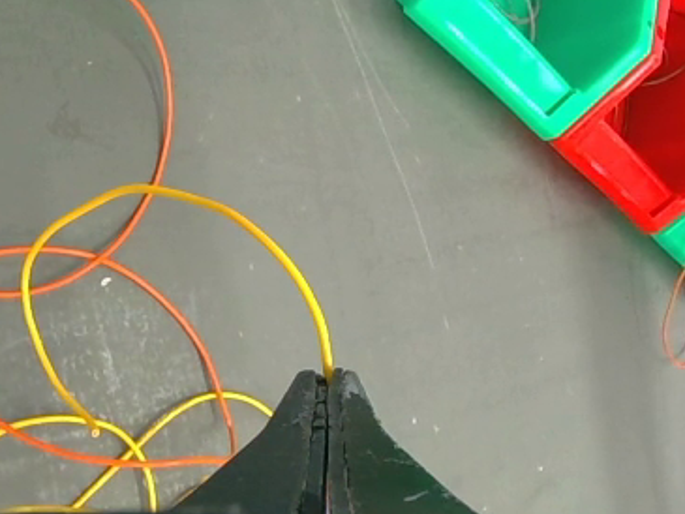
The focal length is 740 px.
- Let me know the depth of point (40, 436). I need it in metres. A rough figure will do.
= 0.23
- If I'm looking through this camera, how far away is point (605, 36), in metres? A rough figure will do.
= 0.40
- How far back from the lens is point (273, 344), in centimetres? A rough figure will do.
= 30
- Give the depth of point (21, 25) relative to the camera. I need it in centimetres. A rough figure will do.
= 25
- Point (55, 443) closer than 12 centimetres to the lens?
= No
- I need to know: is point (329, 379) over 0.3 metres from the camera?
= No
